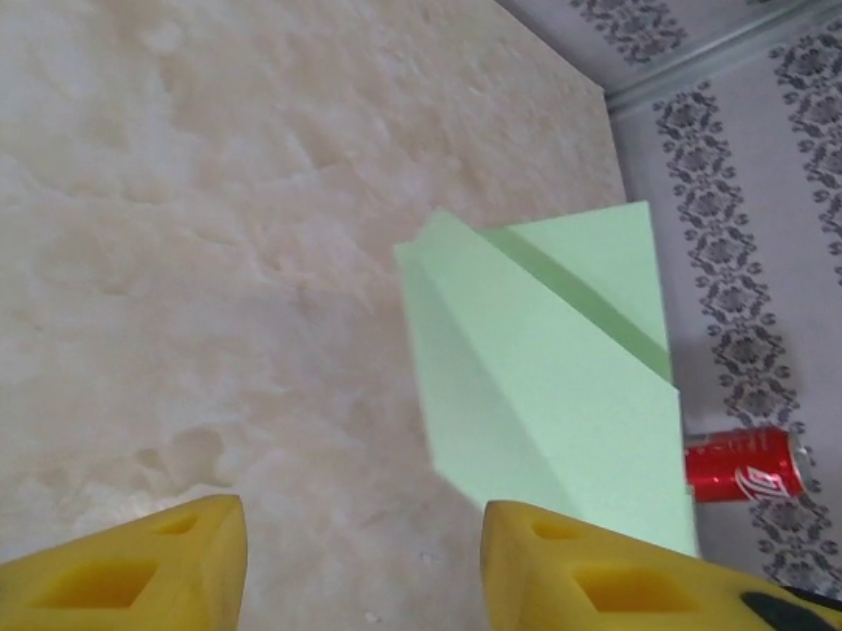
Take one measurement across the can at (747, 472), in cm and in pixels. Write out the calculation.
Actual span ≈ 6.2 cm
Opposite edges: (744, 430), (750, 500)
Apparent span = √((750 − 744)² + (500 − 430)²) = 70 px
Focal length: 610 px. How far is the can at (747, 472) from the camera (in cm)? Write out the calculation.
Depth = focal length × actual span / apparent span = 610 × 6.2 / 70 = 54.0 cm
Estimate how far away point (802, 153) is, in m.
0.666
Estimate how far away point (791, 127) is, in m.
0.677
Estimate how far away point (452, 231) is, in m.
0.208
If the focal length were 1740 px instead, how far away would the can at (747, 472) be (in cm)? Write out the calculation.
Depth = focal length × actual span / apparent span = 1740 × 6.2 / 70 = 154.1 cm
